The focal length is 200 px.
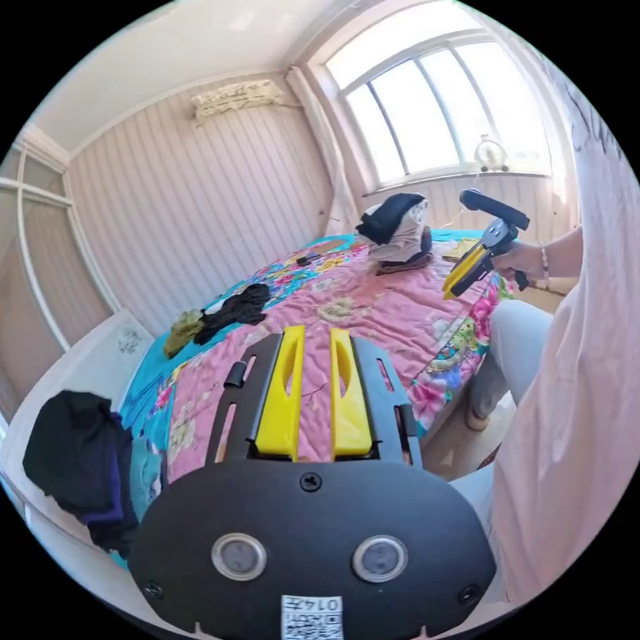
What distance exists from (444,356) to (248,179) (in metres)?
2.507

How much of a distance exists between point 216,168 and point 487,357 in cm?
273.3

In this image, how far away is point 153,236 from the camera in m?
1.562

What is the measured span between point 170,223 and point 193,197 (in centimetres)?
37.5

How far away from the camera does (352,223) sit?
94.96 inches

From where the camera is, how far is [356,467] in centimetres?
4.8

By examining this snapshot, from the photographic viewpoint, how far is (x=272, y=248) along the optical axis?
2298 mm

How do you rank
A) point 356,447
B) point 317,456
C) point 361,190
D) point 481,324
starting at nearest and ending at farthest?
point 356,447 < point 317,456 < point 481,324 < point 361,190

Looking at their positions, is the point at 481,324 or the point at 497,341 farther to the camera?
the point at 481,324

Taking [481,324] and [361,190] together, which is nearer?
[481,324]

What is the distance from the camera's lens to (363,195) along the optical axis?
2227 millimetres

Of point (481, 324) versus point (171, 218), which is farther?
point (171, 218)

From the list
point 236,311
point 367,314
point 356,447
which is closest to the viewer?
point 356,447

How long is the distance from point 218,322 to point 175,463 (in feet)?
3.154

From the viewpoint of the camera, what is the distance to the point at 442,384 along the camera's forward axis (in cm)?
44.0

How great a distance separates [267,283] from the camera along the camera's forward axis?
165.3cm

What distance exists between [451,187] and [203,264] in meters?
2.630

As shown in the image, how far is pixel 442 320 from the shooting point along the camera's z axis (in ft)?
1.802

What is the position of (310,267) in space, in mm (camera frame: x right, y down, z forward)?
(-73, -419, 1544)

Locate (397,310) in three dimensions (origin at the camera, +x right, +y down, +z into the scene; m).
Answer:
(0.272, -0.034, 0.668)

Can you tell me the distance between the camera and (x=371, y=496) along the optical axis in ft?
0.132

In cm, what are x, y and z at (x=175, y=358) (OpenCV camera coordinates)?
(-102.5, 26.1, 117.4)

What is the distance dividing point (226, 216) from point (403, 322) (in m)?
2.186
